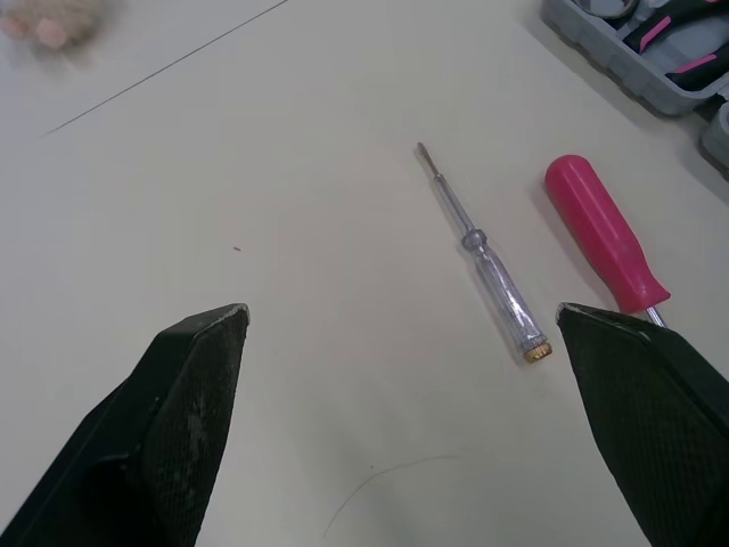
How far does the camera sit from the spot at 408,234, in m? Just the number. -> 0.238
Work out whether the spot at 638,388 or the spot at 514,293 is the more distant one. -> spot at 514,293
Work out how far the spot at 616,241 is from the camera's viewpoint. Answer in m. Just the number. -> 0.215
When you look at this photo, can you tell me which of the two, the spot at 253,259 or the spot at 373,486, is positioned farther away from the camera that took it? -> spot at 253,259
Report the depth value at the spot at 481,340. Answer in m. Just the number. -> 0.218
